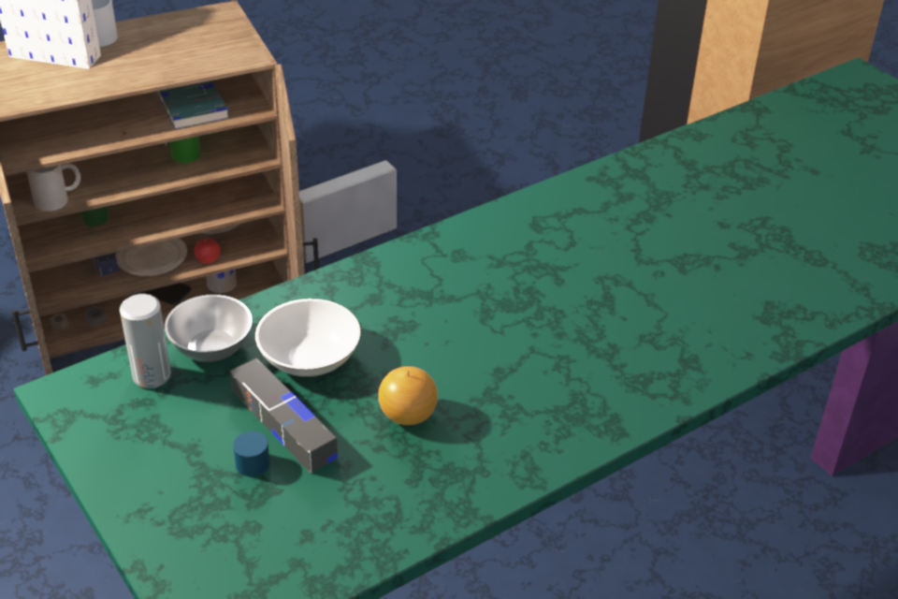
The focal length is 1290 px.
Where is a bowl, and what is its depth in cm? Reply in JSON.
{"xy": [308, 337], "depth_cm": 188.4}
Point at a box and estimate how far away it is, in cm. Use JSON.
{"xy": [284, 415], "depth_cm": 171.4}
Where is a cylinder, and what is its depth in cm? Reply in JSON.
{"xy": [252, 453], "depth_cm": 166.2}
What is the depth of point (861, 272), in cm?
203.4
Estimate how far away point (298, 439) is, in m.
1.68
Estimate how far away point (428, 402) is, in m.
1.72
